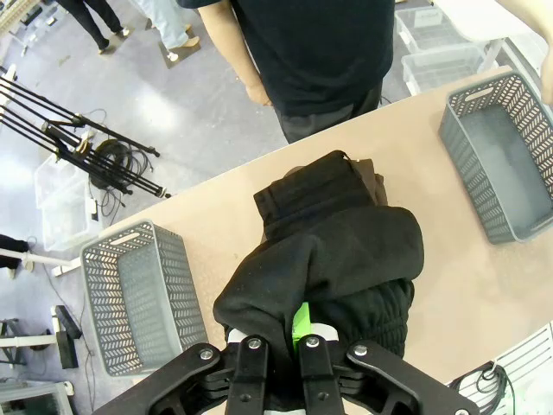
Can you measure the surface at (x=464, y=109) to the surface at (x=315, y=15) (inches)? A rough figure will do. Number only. 14
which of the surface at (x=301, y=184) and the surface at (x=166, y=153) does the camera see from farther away surface at (x=166, y=153)
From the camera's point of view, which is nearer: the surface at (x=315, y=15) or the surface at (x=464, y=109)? surface at (x=315, y=15)
